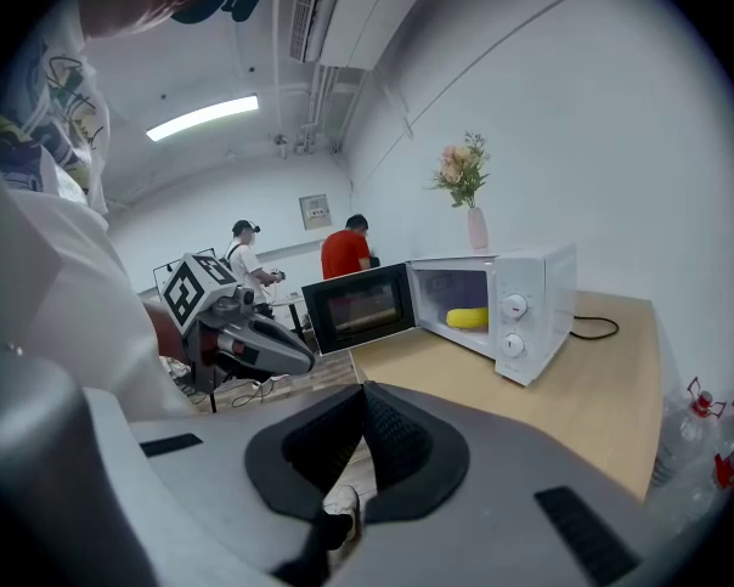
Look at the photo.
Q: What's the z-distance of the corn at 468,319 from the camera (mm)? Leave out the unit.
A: 447
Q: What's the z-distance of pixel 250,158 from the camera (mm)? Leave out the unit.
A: 2157
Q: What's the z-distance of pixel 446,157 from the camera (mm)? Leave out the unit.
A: 402
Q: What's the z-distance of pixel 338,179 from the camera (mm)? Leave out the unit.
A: 2681
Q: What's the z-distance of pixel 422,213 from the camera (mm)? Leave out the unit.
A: 1499
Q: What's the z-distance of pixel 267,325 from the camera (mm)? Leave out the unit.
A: 228
